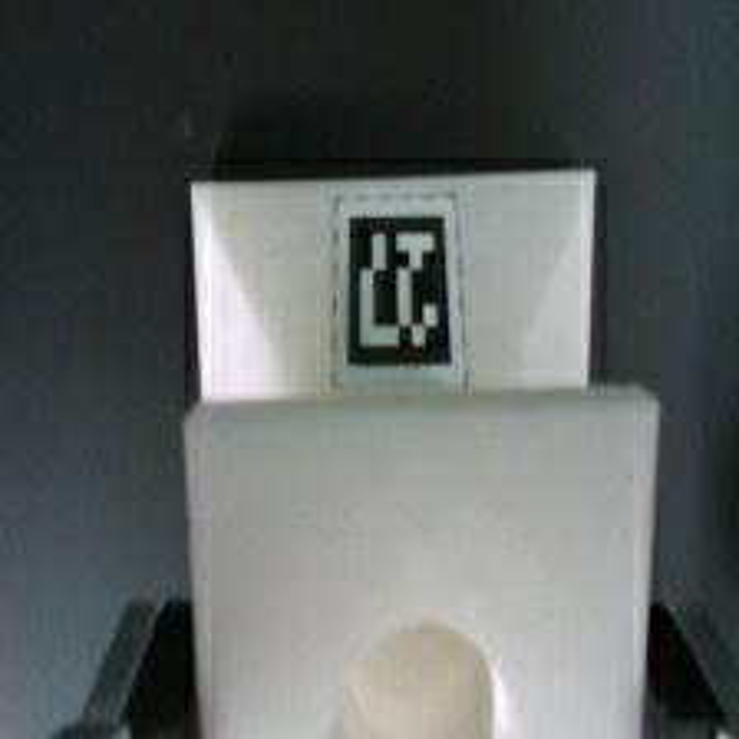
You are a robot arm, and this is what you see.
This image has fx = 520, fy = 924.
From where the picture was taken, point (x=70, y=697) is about 13.3 centimetres away.
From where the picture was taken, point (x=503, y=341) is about 11.3 centimetres away.
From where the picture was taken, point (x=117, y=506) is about 12.8 centimetres away.
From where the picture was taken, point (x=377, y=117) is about 12.0 centimetres away.
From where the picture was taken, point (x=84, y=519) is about 12.8 centimetres away.
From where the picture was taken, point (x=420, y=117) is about 12.0 centimetres away.
